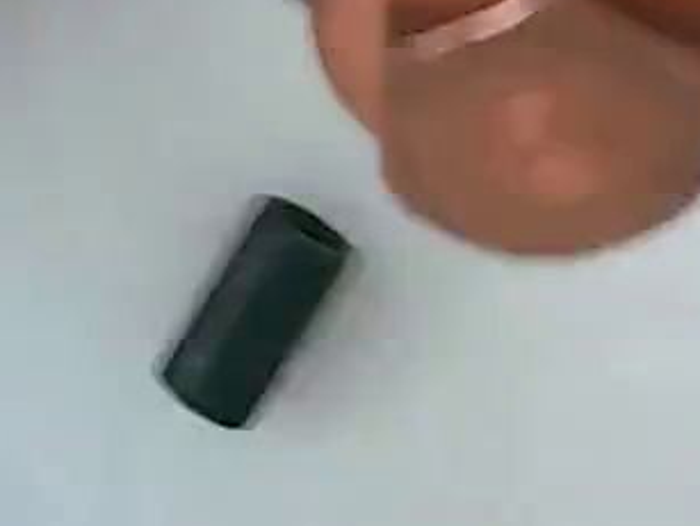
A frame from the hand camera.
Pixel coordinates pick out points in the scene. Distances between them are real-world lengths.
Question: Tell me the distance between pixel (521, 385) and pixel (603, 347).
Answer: 3.1 centimeters

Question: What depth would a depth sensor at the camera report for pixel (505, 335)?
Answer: 34.4 centimeters

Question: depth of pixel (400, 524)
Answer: 32.7 centimeters

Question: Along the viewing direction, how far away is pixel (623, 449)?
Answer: 34.6 centimeters

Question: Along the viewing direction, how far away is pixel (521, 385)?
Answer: 34.2 centimeters

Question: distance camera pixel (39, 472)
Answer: 30.7 centimeters

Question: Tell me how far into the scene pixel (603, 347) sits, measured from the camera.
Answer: 35.0 centimeters

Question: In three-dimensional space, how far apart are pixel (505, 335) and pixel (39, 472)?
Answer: 15.3 centimeters

